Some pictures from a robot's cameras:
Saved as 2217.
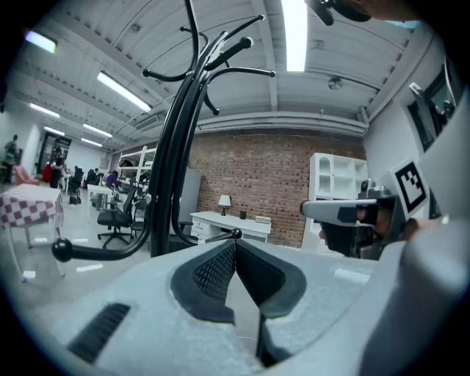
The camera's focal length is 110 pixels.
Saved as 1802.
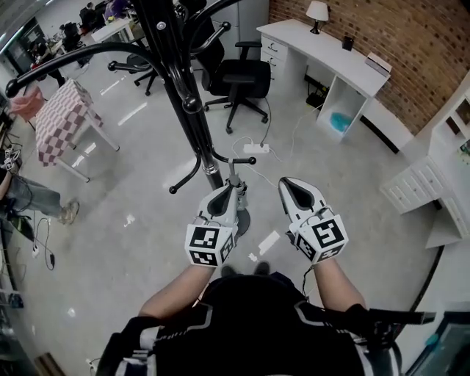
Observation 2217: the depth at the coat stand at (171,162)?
0.15 metres
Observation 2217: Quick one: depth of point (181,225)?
1.43 metres
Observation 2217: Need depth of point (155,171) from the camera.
0.14 metres
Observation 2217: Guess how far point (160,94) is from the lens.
1.47 metres
